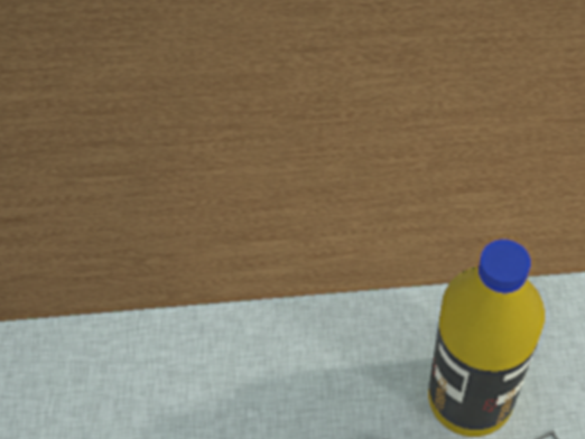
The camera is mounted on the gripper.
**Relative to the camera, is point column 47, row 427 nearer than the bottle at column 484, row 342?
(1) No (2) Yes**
(1)

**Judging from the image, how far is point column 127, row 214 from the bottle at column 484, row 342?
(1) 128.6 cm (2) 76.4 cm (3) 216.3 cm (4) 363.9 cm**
(1)

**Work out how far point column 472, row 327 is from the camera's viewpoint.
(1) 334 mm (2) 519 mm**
(2)

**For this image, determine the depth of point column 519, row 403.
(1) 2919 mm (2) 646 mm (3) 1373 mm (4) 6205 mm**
(2)

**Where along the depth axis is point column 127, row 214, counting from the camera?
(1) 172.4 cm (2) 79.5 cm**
(1)

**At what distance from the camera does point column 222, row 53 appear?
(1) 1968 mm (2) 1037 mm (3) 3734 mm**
(1)

